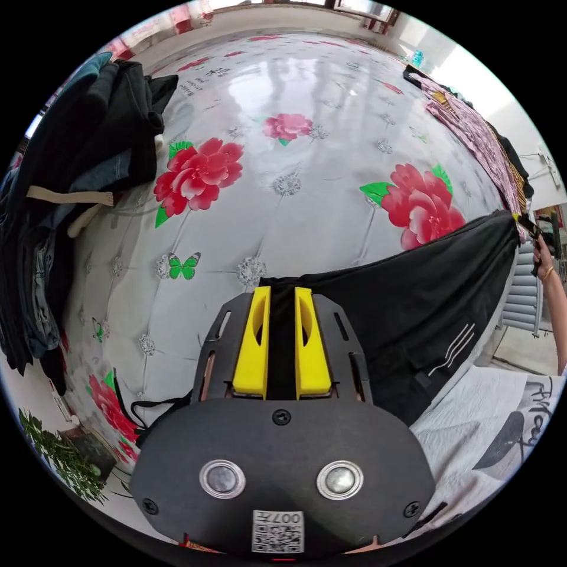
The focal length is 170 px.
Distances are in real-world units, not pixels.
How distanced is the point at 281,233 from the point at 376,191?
0.612ft

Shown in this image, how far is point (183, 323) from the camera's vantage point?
0.237 meters

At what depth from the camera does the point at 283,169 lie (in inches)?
9.37

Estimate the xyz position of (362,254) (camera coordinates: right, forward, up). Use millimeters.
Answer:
(120, 236, 50)

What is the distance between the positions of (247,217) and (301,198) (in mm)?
89

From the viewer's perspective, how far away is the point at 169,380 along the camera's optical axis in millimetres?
236

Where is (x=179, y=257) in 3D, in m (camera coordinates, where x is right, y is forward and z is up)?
(-0.172, 0.238, 0.050)

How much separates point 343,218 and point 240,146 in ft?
0.774

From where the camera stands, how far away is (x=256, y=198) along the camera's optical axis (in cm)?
23.8

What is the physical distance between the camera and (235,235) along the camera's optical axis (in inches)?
9.37

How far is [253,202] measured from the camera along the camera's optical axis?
0.238 meters

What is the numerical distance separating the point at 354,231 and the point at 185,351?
334 millimetres

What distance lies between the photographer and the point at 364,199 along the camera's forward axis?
236mm

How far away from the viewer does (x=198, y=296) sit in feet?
0.780

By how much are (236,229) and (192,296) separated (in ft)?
0.412

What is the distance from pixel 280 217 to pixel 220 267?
4.65 inches

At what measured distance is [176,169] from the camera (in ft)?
0.785

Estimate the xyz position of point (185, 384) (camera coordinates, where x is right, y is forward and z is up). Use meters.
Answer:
(-0.179, 0.237, -0.175)
